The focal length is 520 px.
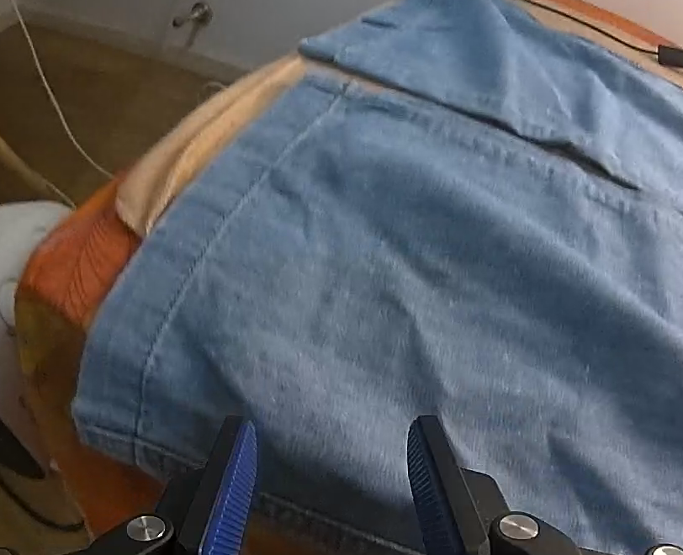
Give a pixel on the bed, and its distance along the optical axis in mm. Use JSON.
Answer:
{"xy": [74, 277], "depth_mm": 186}

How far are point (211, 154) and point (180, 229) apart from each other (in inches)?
2.01

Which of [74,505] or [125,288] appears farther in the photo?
[74,505]

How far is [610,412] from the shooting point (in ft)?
0.514

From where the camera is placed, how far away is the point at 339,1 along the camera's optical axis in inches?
27.42

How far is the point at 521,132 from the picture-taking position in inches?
10.35

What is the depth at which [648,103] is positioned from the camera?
1.022ft

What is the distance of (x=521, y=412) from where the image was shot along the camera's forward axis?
0.157 meters

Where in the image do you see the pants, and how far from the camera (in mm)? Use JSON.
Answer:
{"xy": [553, 261], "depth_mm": 185}

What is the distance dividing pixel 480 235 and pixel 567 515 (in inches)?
4.27

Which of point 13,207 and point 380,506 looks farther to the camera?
point 13,207

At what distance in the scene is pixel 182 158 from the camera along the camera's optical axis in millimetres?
219

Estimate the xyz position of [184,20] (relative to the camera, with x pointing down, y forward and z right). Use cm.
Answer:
(-47.1, 83.1, -28.3)

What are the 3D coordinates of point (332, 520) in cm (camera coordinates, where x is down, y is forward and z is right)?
(6.9, 13.6, -0.2)

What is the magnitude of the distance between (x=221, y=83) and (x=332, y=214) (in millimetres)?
795

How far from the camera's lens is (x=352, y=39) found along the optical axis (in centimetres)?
31.9

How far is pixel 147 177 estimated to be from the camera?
8.46 inches

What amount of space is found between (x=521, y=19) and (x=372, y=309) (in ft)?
1.063

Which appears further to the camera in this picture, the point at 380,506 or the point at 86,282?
the point at 86,282
